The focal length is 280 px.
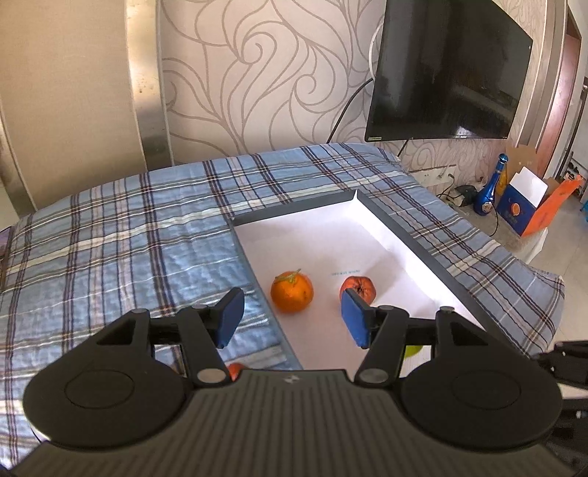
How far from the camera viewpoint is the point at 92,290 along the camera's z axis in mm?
245

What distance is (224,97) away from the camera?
504 mm

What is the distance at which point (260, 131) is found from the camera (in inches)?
23.29

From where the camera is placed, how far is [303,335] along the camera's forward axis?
0.23 m

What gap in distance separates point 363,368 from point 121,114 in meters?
0.52

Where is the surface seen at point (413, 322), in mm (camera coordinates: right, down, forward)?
(46, 35, 93)

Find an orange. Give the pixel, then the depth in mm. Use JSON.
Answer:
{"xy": [292, 296], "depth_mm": 233}

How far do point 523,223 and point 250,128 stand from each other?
1244 mm

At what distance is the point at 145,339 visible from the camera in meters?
0.07

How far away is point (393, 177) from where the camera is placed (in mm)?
461

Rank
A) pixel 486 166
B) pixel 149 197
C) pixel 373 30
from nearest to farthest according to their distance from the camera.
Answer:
pixel 149 197, pixel 373 30, pixel 486 166

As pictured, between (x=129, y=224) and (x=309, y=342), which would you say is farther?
(x=129, y=224)

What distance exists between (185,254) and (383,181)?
335mm

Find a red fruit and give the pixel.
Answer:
(362, 288)

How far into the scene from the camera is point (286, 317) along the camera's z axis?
243mm

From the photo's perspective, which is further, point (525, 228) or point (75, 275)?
point (525, 228)

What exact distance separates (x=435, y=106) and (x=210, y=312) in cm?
79.4

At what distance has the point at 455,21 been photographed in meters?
0.47

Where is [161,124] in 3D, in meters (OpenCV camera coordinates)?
(-0.237, -0.191, 0.427)
